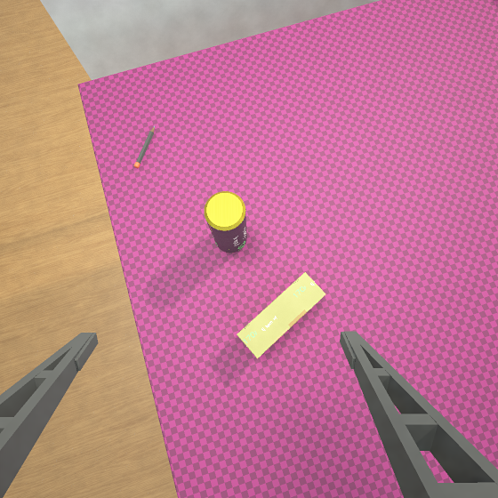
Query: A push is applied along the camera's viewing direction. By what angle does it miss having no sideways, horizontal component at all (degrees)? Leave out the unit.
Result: 14
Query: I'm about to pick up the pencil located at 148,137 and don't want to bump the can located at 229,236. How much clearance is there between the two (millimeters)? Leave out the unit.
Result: 177
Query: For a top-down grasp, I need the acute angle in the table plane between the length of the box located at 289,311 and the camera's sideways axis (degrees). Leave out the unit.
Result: 42
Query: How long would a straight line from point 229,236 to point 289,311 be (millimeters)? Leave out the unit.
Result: 132
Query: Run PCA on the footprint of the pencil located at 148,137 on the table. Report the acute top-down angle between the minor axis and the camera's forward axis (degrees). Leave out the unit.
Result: 72
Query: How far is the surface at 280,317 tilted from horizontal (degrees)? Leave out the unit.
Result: 0
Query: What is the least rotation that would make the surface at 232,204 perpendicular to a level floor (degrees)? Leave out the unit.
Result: 90
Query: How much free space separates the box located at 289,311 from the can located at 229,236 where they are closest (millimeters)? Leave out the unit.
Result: 97
